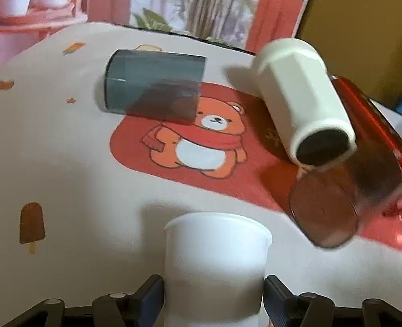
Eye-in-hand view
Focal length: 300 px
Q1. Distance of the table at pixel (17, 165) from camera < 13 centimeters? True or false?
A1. False

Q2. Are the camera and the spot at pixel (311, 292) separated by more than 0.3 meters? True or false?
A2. False

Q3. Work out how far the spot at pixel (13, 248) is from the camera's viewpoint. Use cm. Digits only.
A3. 17.6

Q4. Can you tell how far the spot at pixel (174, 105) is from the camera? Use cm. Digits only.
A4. 28.5

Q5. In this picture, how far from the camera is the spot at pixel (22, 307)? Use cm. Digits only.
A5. 14.9

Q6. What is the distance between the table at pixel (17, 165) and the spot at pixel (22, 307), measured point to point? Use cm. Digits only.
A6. 13.0

